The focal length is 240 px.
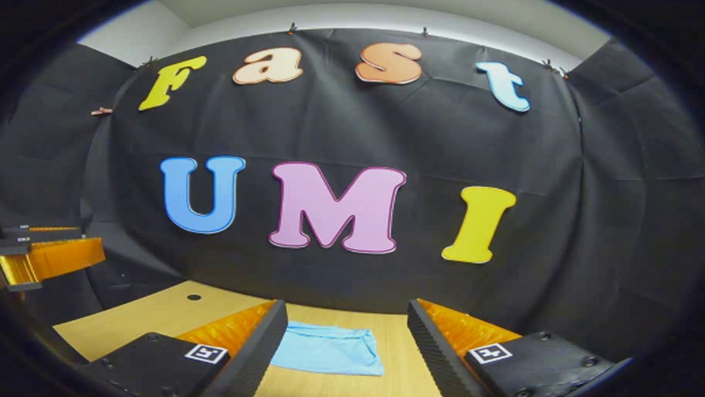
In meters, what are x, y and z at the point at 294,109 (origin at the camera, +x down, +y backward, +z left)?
(-0.274, -0.567, 0.151)

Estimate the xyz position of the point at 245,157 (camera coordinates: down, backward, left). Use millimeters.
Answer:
(-136, -589, 294)

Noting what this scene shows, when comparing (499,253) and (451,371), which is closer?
(451,371)

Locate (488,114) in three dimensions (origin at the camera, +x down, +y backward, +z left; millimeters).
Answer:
(-281, -531, -385)

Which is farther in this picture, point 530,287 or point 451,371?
point 530,287

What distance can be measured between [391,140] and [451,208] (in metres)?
0.26

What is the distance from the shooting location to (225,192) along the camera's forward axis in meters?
0.60

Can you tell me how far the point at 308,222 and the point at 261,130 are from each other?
12.49 inches

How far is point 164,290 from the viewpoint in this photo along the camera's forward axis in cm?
57.9

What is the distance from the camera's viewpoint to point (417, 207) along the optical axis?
0.60 meters

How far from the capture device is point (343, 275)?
656 mm

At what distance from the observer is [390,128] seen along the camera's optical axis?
571mm

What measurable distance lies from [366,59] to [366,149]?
0.30 m

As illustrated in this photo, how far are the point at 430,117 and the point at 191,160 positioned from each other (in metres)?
0.71

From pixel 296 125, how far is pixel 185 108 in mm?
425

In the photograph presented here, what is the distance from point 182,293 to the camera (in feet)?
1.99

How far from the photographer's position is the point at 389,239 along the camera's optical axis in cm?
62.5

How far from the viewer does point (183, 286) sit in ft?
2.14

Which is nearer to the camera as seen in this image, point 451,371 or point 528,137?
point 451,371

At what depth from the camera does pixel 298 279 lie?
26.15 inches

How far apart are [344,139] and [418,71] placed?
1.032ft
